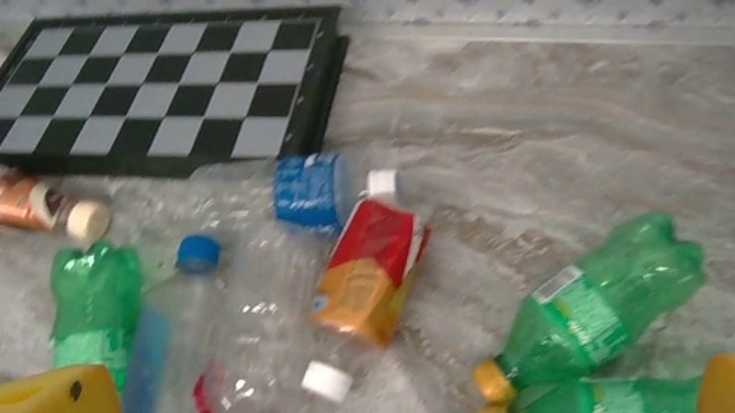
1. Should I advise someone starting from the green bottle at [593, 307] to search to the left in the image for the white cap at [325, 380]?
Yes.
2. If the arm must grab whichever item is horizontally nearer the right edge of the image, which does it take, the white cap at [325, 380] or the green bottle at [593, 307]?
The green bottle.
